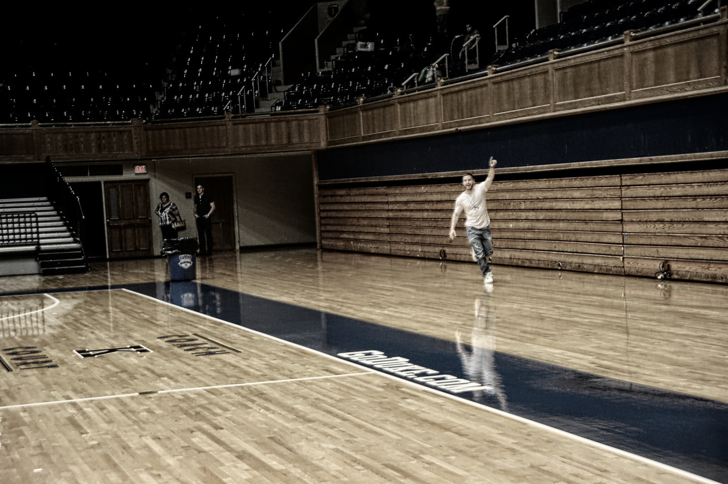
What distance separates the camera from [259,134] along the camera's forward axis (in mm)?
18297

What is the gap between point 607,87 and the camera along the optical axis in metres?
10.6

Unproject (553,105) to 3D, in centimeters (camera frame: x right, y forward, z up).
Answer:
(264, 1145, 192)

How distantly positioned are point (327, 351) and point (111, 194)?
13746mm

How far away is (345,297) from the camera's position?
10.0m

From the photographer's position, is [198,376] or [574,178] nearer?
[198,376]

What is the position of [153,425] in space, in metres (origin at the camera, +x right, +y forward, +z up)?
(-1.18, 4.57, -1.03)

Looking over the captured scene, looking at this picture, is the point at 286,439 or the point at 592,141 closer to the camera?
the point at 286,439

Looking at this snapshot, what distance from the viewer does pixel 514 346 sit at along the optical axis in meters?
6.48

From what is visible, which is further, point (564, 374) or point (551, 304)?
point (551, 304)

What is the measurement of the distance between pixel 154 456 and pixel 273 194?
16708 mm

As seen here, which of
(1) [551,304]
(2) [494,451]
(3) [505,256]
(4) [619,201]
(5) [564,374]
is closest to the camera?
(2) [494,451]

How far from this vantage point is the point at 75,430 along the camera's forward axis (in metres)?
4.53

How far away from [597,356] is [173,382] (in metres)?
3.05

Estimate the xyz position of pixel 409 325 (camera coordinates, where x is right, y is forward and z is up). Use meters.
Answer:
(0.43, 7.73, -0.79)

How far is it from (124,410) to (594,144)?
25.9ft

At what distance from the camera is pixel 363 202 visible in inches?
675

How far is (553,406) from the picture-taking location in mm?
4637

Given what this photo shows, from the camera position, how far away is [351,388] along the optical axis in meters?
5.34

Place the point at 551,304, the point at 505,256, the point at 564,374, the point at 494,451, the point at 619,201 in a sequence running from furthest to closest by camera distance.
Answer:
the point at 505,256
the point at 619,201
the point at 551,304
the point at 564,374
the point at 494,451

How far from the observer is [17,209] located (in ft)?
57.8

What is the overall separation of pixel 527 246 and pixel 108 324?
6.58m

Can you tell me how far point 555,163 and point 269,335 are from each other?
5.80 m
